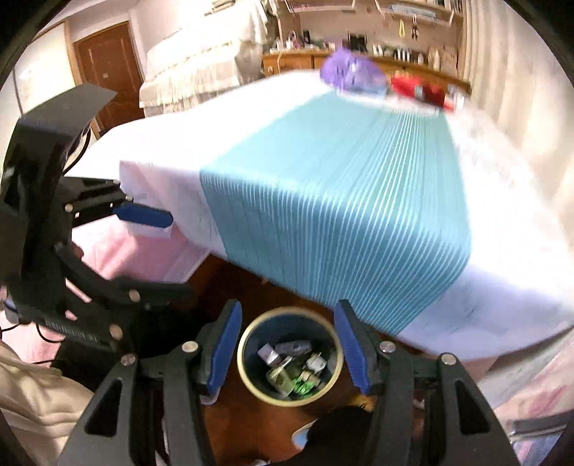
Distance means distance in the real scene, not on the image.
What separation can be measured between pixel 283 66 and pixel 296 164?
126.1cm

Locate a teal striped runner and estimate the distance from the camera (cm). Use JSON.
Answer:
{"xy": [341, 200], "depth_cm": 13.2}

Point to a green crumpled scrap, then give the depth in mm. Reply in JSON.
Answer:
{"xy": [303, 386], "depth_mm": 537}

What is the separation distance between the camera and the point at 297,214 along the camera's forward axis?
0.15 metres

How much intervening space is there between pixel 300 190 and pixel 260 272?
139 millimetres

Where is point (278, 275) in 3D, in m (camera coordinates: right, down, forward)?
(-0.010, 0.032, 0.237)

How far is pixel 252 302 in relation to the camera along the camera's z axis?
2.585 ft

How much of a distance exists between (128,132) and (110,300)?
1.25m

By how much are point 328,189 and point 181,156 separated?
15.8 cm

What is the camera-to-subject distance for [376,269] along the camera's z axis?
15.0cm

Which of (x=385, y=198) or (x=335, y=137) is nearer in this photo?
(x=385, y=198)

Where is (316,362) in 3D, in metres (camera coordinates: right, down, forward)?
(0.086, 0.344, 0.581)

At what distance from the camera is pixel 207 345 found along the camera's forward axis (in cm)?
7.6

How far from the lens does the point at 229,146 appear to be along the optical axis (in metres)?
0.19

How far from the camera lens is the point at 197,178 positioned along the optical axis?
0.610 ft

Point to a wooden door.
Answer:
(107, 68)

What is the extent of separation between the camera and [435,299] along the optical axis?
0.449ft

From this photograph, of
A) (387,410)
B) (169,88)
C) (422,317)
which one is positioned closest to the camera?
(387,410)

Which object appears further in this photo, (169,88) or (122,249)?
(169,88)

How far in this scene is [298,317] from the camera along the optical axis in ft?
1.71
